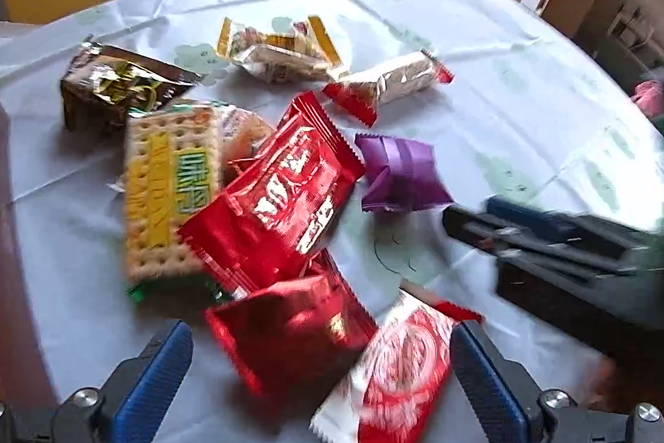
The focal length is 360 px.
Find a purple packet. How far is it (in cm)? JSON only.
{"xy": [401, 176], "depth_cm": 19.9}
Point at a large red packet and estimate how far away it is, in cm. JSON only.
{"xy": [277, 203], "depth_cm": 18.7}
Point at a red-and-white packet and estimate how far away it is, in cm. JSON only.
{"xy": [386, 391], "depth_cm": 14.9}
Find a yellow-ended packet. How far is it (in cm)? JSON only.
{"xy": [280, 49], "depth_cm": 26.5}
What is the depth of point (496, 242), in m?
0.155
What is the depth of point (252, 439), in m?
0.146
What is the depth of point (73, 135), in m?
0.218
